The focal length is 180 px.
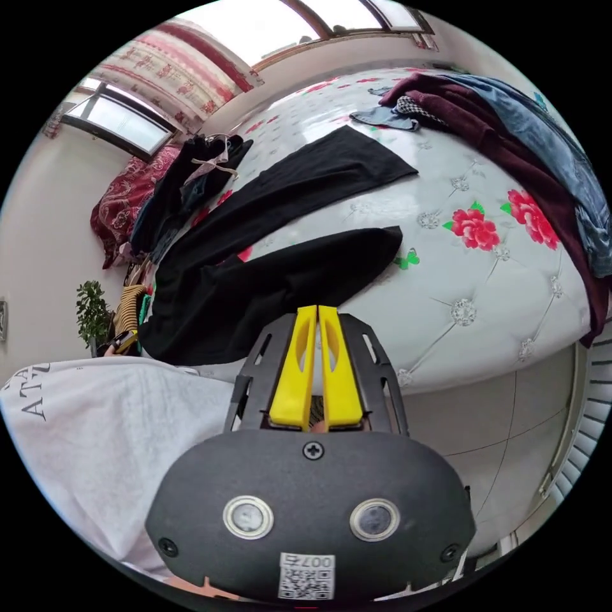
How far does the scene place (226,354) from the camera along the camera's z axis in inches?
13.48

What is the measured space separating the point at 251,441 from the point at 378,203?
0.363 metres

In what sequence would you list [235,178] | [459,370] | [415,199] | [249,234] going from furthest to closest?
[235,178] > [249,234] > [415,199] > [459,370]

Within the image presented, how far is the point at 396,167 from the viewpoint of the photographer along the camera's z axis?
0.881 ft

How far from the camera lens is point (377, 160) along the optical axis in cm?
28.9

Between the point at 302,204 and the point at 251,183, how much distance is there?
0.303 meters

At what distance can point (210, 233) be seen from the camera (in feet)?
1.608

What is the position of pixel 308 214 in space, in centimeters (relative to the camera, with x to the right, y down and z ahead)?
(0.3, -20.1, 34.1)

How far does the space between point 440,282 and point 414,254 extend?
0.192 ft

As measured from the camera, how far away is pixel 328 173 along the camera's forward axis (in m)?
0.337

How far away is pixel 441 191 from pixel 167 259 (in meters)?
0.956

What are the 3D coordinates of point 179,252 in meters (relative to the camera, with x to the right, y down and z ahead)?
(-0.508, -0.234, 0.586)

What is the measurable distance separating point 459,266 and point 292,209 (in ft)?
1.117

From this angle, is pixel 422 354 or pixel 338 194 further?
pixel 338 194

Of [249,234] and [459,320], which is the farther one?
[249,234]

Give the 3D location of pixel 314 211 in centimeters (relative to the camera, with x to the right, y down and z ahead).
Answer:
(1.5, -20.7, 33.7)

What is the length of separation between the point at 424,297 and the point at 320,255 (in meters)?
0.160

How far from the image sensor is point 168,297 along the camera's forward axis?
566 millimetres

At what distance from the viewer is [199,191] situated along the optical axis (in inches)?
21.41

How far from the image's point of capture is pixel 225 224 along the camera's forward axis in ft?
1.488

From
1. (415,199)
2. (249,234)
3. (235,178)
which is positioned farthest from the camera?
(235,178)

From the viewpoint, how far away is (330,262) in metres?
0.261

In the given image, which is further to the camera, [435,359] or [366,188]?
[366,188]
